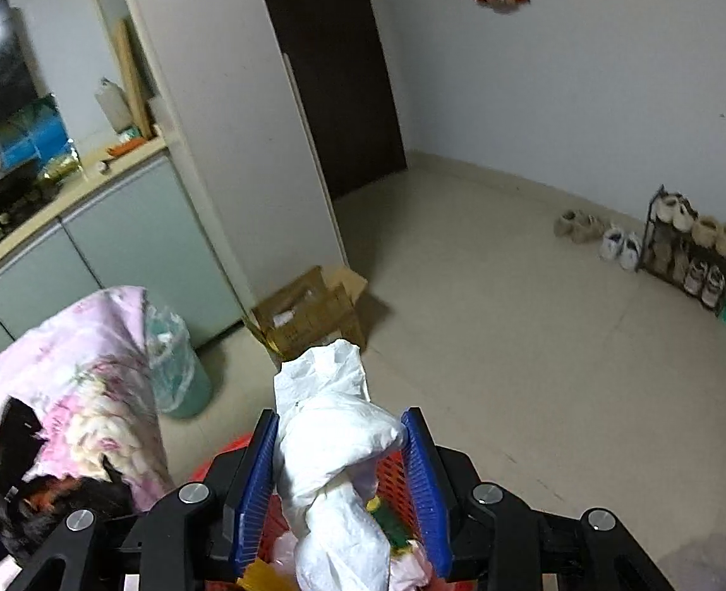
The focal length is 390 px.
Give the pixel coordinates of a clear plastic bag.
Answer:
(723,563)

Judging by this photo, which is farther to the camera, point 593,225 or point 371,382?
point 593,225

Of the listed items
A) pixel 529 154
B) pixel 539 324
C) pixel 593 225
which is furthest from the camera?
pixel 529 154

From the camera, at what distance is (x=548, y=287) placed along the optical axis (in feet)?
4.15

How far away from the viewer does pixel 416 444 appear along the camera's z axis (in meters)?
0.10

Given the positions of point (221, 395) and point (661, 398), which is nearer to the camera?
point (661, 398)

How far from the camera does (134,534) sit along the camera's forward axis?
0.06 metres

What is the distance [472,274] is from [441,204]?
0.58 m

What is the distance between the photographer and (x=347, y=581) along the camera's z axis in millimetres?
69

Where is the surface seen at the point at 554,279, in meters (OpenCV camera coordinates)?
(0.691, -0.066, 1.286)

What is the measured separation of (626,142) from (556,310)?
31.25 inches

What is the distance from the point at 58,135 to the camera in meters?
1.10

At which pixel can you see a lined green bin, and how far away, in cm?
(174,367), 101.5 cm

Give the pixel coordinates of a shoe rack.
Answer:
(685,253)

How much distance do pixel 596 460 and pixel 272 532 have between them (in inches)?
32.95

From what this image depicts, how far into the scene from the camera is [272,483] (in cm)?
9.5

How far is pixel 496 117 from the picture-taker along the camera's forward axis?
1674 mm

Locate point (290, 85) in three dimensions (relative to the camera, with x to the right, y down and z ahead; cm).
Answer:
(-17.4, -53.6, 87.6)

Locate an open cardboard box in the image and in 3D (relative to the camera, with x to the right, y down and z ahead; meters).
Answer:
[307,310], at (-0.151, 0.040, 1.052)

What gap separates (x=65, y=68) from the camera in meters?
1.00

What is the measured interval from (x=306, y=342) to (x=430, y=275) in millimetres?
600
